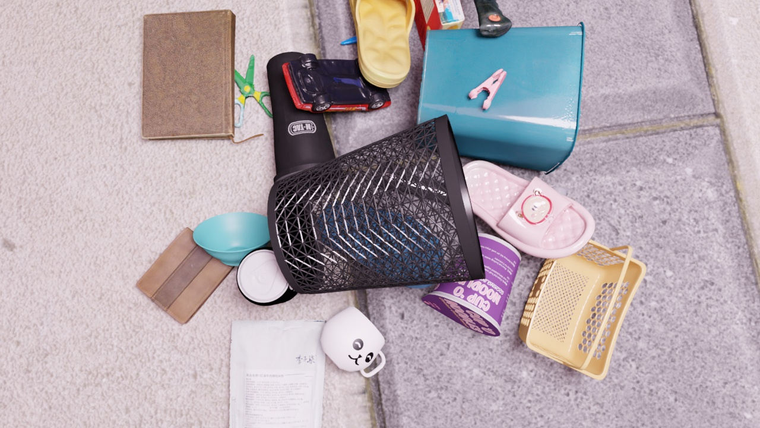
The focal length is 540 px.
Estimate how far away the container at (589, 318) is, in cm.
79.8
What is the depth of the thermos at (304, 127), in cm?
85.0
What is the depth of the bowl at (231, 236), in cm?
83.0
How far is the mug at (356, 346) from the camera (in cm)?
82.0
